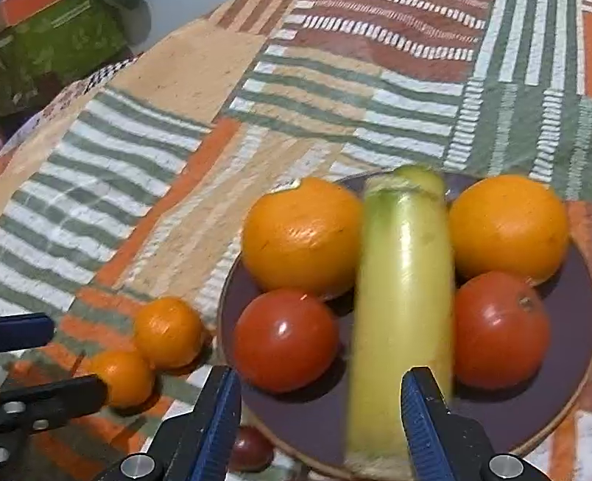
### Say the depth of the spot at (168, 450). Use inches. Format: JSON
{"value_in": 3.1}

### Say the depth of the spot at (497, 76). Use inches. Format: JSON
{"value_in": 14.2}

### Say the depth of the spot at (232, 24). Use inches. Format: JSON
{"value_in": 17.4}

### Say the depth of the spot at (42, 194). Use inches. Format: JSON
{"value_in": 13.1}

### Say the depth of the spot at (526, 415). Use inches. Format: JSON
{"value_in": 6.2}

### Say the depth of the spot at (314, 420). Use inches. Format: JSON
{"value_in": 7.2}

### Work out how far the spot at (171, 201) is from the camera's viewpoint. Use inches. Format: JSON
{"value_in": 13.5}

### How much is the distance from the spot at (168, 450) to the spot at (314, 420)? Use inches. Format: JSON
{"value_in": 4.5}

